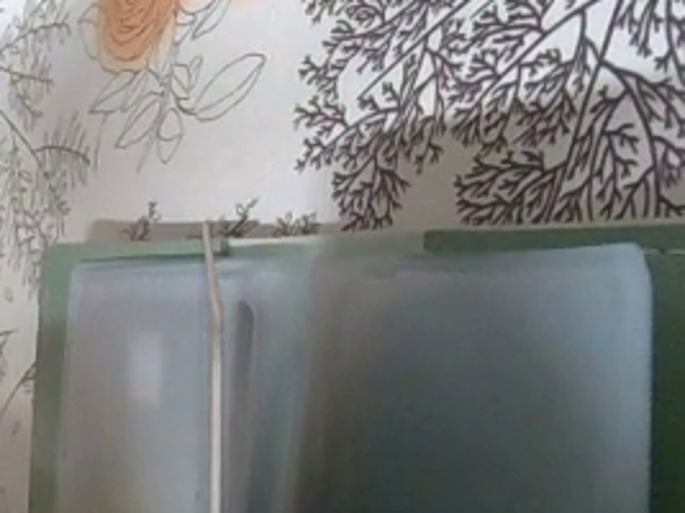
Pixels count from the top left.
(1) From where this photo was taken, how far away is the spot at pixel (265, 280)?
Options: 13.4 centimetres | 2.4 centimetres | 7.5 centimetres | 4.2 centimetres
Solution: 13.4 centimetres
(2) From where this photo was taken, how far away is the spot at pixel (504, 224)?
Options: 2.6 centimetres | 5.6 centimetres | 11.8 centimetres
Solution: 11.8 centimetres
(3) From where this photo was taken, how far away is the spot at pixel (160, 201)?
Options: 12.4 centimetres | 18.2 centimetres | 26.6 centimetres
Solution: 18.2 centimetres
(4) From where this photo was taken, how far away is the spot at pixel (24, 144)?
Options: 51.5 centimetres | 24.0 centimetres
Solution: 24.0 centimetres
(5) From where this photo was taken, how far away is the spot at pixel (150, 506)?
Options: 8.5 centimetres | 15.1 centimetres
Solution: 15.1 centimetres
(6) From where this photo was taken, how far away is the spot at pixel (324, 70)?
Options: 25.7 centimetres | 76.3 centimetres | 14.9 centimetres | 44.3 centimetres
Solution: 14.9 centimetres
